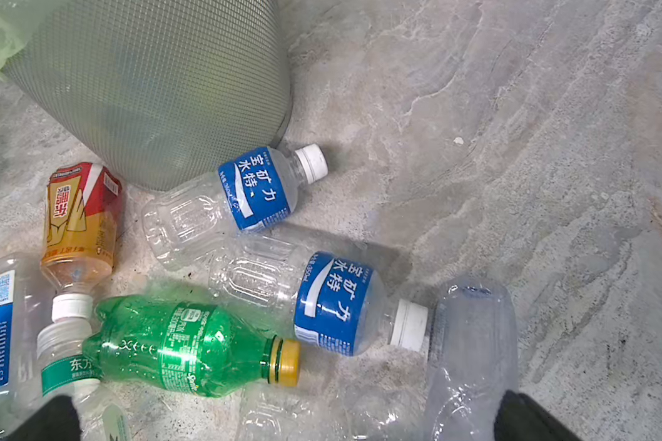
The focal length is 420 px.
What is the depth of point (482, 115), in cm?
41.1
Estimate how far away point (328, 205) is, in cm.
39.6
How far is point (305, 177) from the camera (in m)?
0.37
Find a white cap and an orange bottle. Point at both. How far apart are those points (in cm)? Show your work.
White cap: pixel (408, 338), depth ≈ 29.3 cm
Orange bottle: pixel (82, 187), depth ≈ 38.5 cm
Difference in the image plane ≈ 28.5 cm
Depth difference = 38.5 - 29.3 = 9.2 cm
Distance = √(difference in the image plane² + depth difference²) = √(28.5² + 9.2²) = 29.9 cm
